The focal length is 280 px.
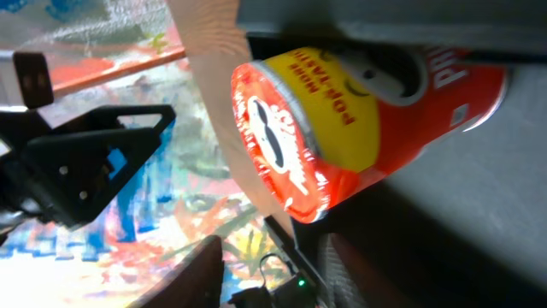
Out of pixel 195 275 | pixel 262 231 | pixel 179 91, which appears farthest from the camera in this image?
pixel 262 231

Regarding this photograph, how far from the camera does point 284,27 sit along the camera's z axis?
10.6 centimetres

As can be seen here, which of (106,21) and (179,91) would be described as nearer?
(106,21)

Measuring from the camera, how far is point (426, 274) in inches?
7.68

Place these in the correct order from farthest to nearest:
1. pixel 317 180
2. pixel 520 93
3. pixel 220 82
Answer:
pixel 220 82 → pixel 520 93 → pixel 317 180

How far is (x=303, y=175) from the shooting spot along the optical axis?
0.095 metres

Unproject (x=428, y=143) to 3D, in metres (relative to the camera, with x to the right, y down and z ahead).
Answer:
(0.062, -0.004, 0.108)

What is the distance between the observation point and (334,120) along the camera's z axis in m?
0.087

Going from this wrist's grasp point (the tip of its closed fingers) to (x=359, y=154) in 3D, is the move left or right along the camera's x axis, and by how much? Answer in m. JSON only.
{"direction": "right", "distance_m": 0.029}

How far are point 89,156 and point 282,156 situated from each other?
0.163 metres

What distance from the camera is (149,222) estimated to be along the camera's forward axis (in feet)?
4.044

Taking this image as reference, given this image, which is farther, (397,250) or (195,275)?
(397,250)

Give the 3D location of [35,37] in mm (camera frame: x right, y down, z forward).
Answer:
(-722, -354, 842)

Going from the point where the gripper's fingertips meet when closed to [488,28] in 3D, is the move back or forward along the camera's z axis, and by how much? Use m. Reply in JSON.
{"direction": "back", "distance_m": 0.048}

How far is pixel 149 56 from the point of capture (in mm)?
1001

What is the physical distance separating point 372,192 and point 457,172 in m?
0.088

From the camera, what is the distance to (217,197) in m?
1.346

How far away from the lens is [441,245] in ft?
0.636

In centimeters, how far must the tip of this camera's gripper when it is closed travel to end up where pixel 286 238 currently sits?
52.1

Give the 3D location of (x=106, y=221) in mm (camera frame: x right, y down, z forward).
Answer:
(-689, 286, 1152)

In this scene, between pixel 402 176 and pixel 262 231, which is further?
pixel 262 231

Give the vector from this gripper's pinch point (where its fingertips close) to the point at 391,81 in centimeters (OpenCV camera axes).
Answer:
(4.2, -5.9, 0.1)

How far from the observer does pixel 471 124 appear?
124mm

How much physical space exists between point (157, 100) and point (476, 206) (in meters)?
1.093

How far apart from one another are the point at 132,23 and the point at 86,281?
1.091m

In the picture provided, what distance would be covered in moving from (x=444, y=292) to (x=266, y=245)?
150.4cm

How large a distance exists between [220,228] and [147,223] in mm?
355
